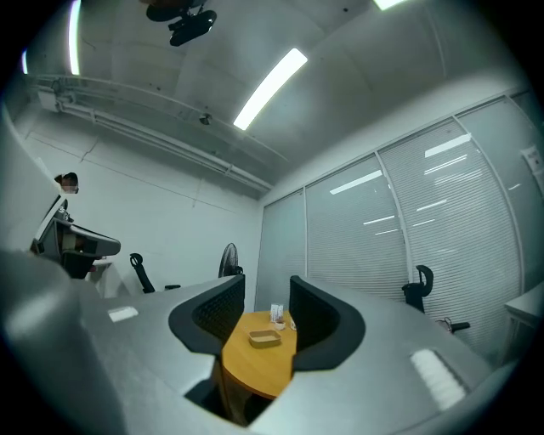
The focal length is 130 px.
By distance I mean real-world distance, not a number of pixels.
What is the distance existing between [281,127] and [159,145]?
209.9 cm

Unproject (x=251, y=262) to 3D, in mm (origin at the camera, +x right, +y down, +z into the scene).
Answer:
(-382, 881, 2268)

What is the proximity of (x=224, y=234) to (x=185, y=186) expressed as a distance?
3.581ft

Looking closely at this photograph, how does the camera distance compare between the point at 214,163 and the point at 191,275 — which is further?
the point at 214,163

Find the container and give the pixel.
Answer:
(263, 338)

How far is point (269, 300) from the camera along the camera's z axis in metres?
1.739

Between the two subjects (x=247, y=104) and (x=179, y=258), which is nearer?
(x=247, y=104)

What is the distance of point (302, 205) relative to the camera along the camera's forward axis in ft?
5.914

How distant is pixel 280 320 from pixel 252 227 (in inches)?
77.15

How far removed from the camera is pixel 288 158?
2353 millimetres

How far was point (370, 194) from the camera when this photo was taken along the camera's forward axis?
109.0 centimetres

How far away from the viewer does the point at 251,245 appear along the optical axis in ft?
7.840

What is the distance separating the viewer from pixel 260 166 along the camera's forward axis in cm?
282.7

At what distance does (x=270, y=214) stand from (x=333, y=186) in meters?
1.216

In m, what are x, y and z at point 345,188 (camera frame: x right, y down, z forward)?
(0.829, -0.303, 1.329)

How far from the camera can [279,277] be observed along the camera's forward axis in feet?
5.693

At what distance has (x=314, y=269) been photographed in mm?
1355

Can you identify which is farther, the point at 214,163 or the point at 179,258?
the point at 214,163
